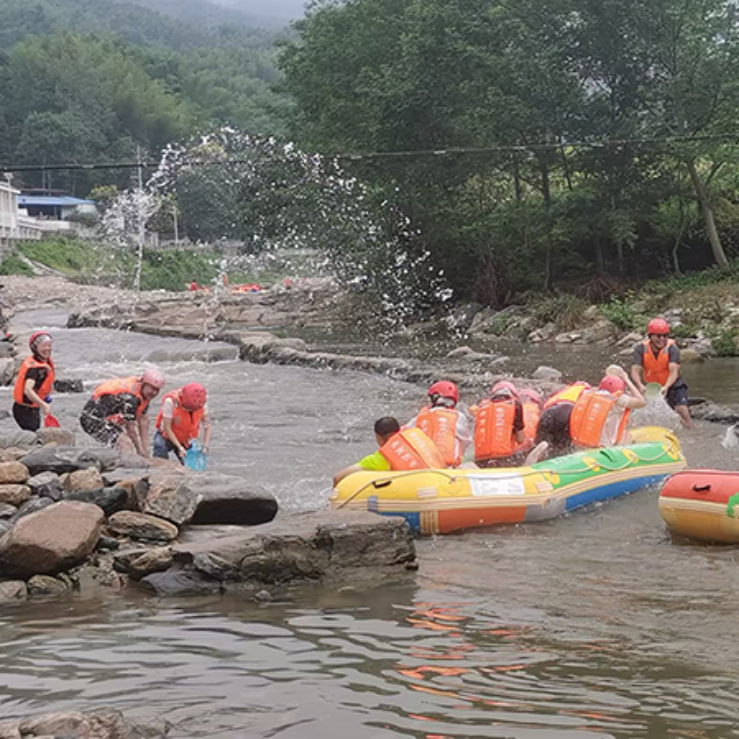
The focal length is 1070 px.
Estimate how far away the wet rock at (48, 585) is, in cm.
674.2
